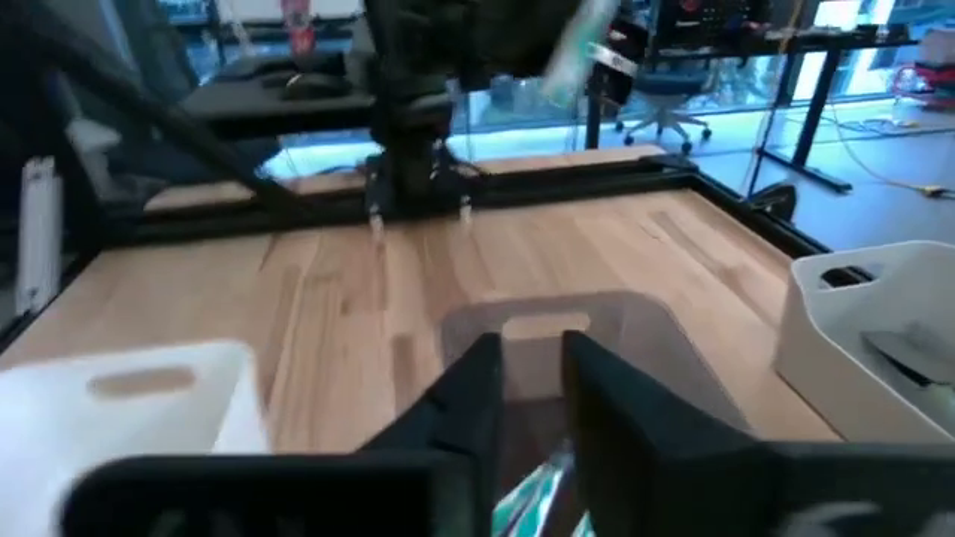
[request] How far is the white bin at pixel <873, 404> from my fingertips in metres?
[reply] 0.28
